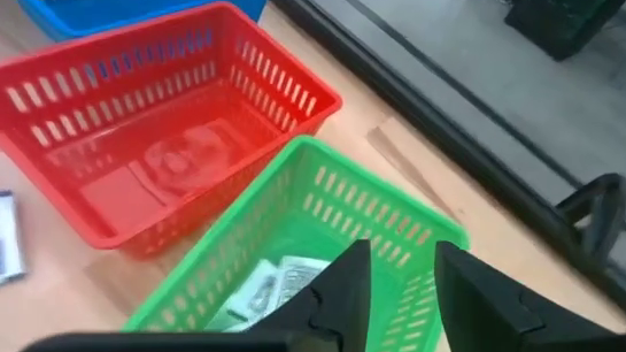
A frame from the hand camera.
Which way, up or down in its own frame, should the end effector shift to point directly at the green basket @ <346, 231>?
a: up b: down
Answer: b
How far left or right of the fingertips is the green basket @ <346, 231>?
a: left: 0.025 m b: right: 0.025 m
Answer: a
